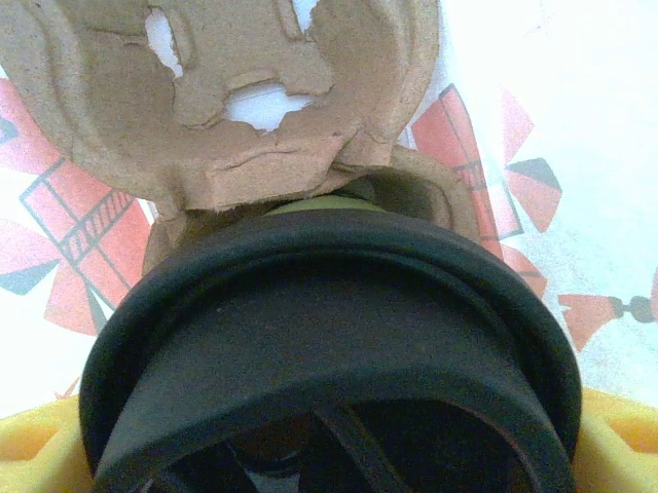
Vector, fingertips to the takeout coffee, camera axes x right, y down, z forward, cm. (-0.1, -2.3, -4.0)
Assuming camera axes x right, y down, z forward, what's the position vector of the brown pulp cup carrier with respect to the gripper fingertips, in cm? (-2.7, -8.1, 2.5)
